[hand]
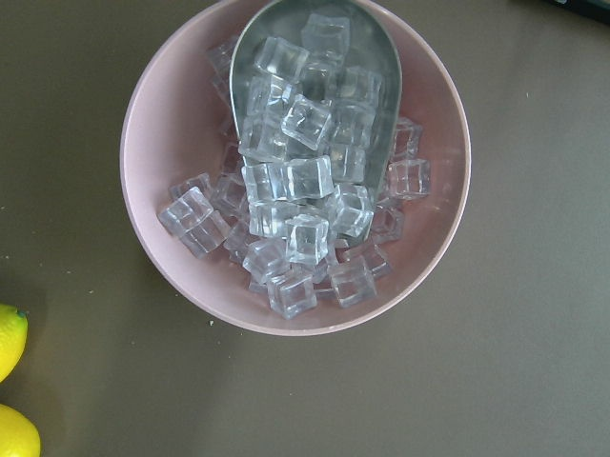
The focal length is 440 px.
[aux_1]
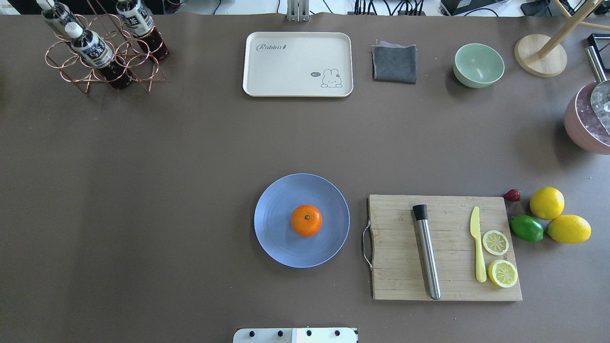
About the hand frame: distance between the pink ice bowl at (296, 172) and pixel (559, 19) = 257 mm
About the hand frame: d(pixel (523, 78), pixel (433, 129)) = 123 mm
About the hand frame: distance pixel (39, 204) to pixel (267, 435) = 259 mm
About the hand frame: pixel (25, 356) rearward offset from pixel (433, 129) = 73 mm
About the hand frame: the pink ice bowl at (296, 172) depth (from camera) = 257 mm
